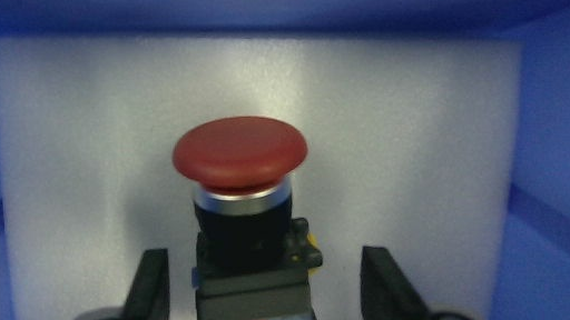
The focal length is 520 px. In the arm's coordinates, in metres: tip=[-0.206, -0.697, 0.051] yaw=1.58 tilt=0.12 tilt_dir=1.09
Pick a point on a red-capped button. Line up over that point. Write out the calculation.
Red-capped button: at (237, 155)
Going straight down, the gripper lands at: (264, 274)
Error right in the picture: about -0.009 m
Error up in the picture: about 0.042 m
Picture right, in the arm's axes = (cos(yaw), sin(yaw)) = (cos(1.58), sin(1.58)) = (-0.009, 1.000)
Picture up, in the arm's axes = (-sin(yaw), cos(yaw)) = (-1.000, -0.009)
Move = error right * picture right + error up * picture up = -0.009 * (-0.009, 1.000) + 0.042 * (-1.000, -0.009) = (-0.042, -0.009) m
Target = tip + move = (-0.206, -0.697) + (-0.042, -0.009) = (-0.248, -0.706) m
Length of the move = sqrt((-0.042)^2 + (-0.009)^2) = 0.043 m
Lined up before moving (within 0.02 m)? 0.043 >= 0.02, so no
